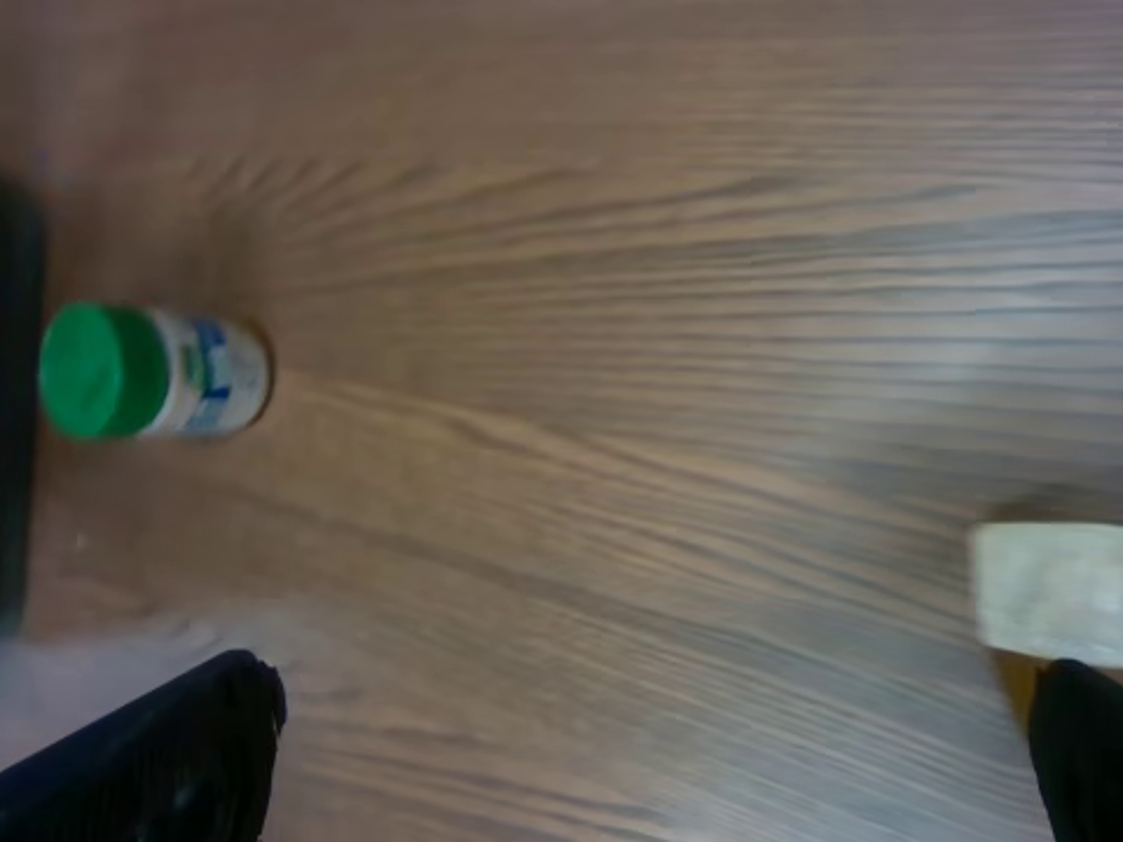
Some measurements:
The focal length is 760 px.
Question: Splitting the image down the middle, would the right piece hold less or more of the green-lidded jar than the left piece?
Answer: Less

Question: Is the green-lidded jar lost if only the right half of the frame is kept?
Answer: Yes

